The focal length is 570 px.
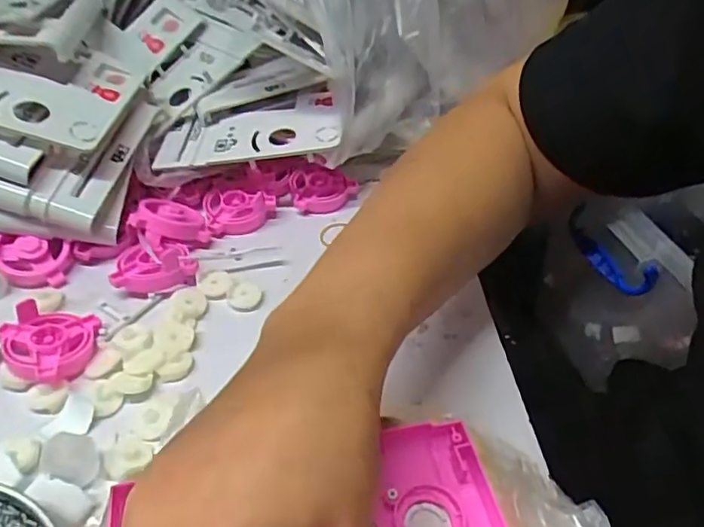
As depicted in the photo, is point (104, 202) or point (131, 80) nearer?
point (104, 202)

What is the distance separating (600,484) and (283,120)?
1.115ft

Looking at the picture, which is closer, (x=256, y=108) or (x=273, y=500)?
(x=273, y=500)

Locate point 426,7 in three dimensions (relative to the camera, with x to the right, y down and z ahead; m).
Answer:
(0.057, -0.197, 0.442)

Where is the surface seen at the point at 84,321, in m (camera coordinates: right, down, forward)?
(-0.167, 0.036, 0.359)

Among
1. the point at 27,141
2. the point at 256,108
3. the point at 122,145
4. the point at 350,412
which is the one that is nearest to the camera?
the point at 350,412

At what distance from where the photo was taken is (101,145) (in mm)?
397

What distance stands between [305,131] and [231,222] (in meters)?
0.090

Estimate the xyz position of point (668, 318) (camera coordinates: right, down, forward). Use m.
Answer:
(0.388, 0.067, 0.703)

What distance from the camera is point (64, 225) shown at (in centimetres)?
38.7

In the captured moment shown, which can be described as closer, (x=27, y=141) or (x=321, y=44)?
(x=27, y=141)

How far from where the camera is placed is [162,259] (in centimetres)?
38.1

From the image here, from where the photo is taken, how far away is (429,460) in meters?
0.275

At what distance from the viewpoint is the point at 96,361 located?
0.341 meters

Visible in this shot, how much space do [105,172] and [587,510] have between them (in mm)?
357

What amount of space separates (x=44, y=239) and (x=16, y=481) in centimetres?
17.4

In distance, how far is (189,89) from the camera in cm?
48.0

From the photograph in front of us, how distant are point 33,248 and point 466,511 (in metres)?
0.325

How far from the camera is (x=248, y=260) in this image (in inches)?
16.40

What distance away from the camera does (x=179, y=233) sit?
409mm

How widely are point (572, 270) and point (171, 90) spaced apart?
0.662 m

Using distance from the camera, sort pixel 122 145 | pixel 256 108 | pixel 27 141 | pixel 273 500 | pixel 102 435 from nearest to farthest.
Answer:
pixel 273 500 → pixel 102 435 → pixel 27 141 → pixel 122 145 → pixel 256 108

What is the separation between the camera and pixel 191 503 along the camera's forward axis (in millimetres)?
158
